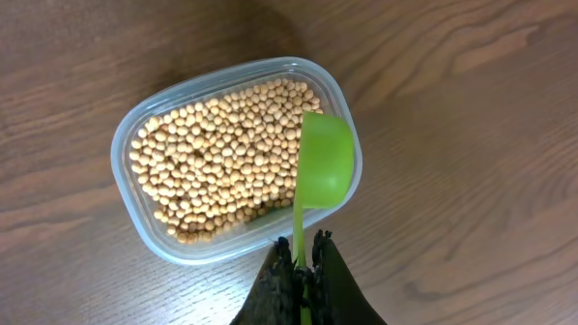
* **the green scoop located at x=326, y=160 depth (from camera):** 120 mm
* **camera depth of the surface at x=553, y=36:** 343 mm
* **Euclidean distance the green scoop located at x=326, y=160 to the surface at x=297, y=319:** 67 mm
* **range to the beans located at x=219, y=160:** 222 mm
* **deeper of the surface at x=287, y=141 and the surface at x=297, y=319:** the surface at x=287, y=141
